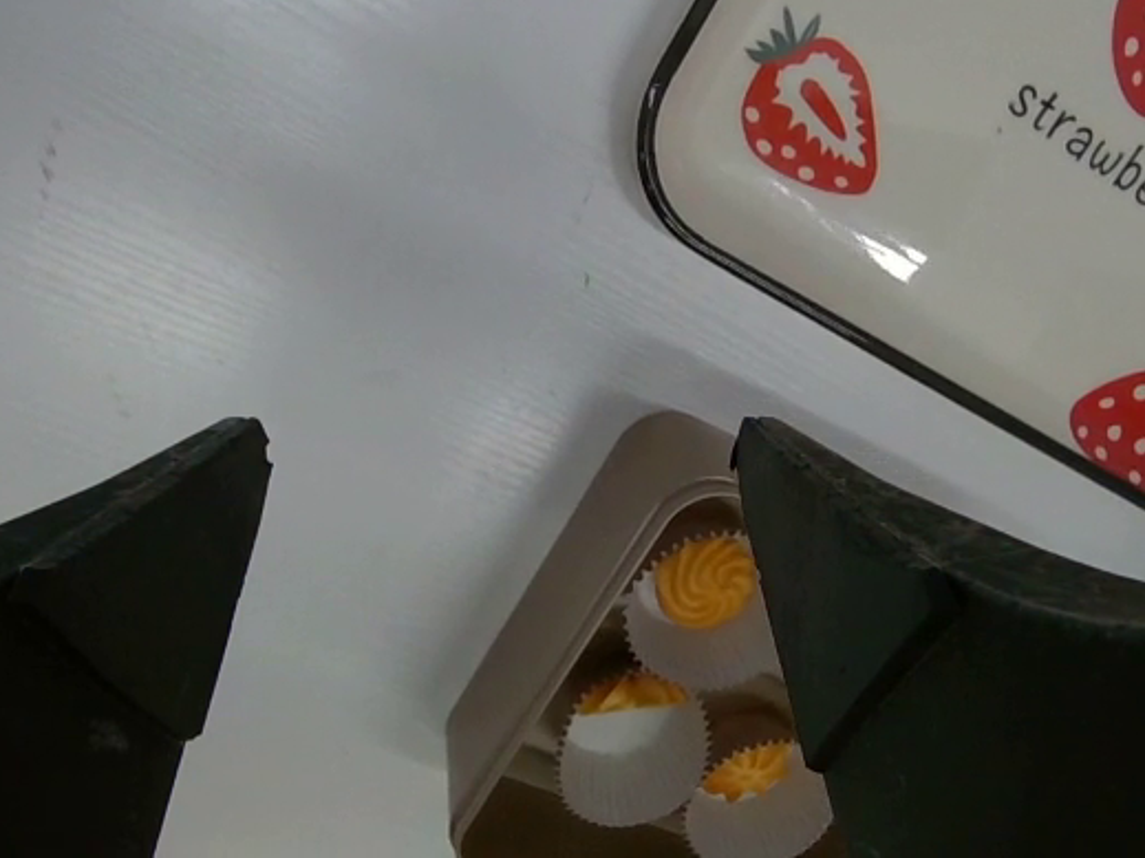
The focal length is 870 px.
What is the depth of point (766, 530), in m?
0.136
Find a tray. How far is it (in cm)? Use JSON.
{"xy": [936, 113], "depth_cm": 30.3}
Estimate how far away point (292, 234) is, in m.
0.290
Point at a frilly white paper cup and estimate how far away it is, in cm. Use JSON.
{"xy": [627, 764], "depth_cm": 37.5}
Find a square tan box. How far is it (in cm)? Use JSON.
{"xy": [667, 484], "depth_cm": 29.0}
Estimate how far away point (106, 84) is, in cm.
26.8
